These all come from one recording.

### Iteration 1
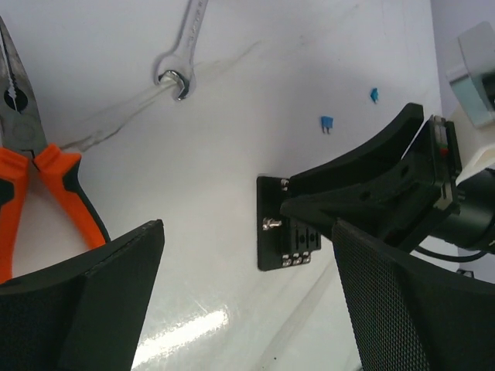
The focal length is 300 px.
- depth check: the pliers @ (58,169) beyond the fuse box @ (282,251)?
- No
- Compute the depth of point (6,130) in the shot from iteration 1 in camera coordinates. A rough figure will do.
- 145 millimeters

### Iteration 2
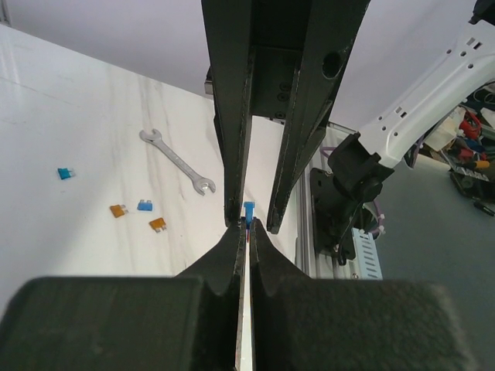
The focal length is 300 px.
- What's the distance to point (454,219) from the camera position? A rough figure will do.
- 674 millimeters

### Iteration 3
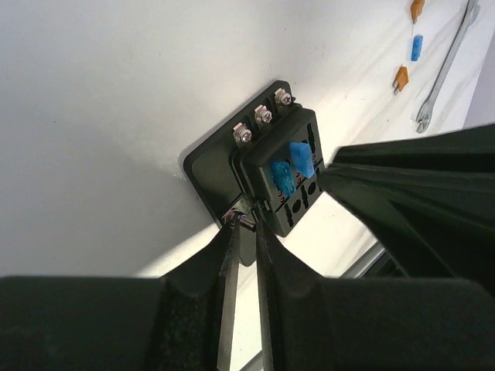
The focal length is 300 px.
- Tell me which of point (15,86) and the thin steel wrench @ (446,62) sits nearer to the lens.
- Point (15,86)
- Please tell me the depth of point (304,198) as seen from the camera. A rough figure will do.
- 170 millimeters
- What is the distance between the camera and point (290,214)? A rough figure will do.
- 165 millimeters

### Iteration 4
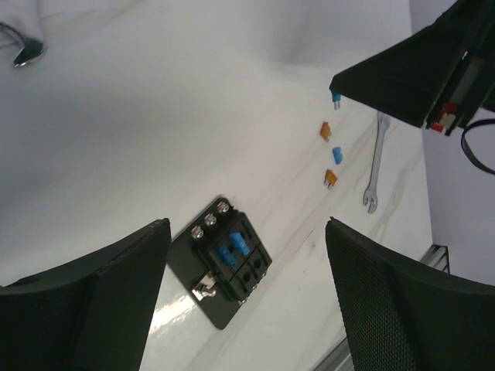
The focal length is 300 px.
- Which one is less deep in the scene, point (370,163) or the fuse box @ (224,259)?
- The fuse box @ (224,259)
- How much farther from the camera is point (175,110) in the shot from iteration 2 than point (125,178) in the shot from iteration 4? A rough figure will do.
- 407 millimeters
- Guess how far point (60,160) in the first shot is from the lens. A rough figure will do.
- 155 millimeters

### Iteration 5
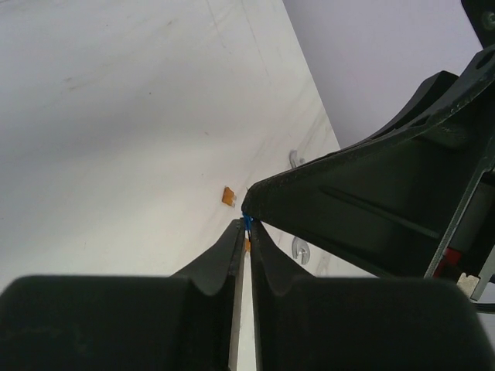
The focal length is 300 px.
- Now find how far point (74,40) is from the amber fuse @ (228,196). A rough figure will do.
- 204 millimeters

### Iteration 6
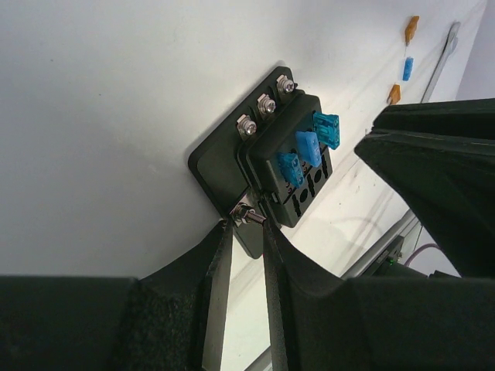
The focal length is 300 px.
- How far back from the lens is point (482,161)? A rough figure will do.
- 110 millimeters
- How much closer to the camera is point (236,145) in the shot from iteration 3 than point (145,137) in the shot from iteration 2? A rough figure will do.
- 380 millimeters
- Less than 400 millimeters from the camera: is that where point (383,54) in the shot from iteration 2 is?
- No
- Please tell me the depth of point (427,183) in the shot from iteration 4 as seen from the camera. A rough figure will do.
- 628 millimeters
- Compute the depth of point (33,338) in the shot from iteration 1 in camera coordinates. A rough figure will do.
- 63 millimeters
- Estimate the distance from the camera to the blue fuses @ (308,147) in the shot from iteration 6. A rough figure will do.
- 142 millimeters
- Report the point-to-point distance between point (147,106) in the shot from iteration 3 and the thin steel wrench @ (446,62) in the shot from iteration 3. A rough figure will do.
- 370 millimeters
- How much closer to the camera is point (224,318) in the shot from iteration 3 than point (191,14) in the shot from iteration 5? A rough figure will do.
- 294 millimeters
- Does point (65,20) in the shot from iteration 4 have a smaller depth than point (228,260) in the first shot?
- Yes
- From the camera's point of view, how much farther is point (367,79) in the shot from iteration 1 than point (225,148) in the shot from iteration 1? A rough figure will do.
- 179 millimeters
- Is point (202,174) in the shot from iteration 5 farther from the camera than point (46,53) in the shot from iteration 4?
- Yes
